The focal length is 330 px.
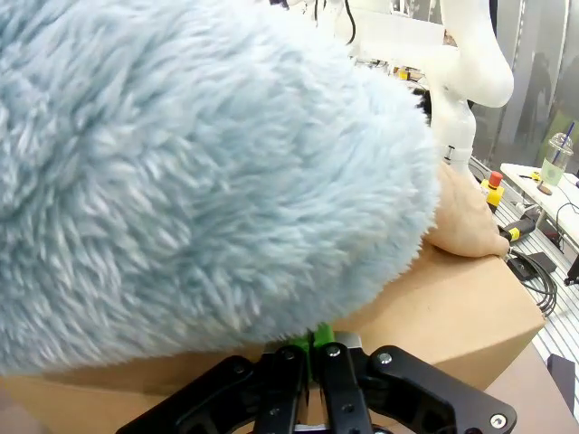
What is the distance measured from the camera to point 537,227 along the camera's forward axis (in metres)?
0.750

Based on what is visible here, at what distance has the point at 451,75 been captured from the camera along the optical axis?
57.2 centimetres

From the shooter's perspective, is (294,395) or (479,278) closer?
(294,395)

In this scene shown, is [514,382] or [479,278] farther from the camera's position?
[514,382]

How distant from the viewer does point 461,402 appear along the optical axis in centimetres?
7.2

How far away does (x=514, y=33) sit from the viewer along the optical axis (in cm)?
224.5

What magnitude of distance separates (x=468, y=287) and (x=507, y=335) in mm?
44

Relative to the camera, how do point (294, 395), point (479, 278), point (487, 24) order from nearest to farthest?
point (294, 395), point (479, 278), point (487, 24)

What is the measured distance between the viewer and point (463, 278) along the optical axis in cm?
19.7

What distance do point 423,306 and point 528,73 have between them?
3418mm

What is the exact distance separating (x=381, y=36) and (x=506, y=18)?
1749mm

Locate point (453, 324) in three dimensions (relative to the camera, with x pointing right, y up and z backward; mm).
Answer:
(90, -53, -166)

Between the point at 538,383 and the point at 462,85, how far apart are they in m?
0.564

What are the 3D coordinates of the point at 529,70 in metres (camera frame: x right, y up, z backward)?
(2.253, 1.549, -2.275)

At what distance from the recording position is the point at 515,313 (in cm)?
17.2

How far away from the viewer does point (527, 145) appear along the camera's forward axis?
8.407 feet

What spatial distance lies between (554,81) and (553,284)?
2851mm

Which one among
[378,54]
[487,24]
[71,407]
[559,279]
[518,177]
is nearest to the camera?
[71,407]

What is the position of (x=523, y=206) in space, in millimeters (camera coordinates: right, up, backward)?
(680, 74, -806)

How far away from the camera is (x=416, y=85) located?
2.003 metres

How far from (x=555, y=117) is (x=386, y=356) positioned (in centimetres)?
338.8

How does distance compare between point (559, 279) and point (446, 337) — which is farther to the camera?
point (559, 279)

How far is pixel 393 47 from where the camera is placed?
1906 millimetres
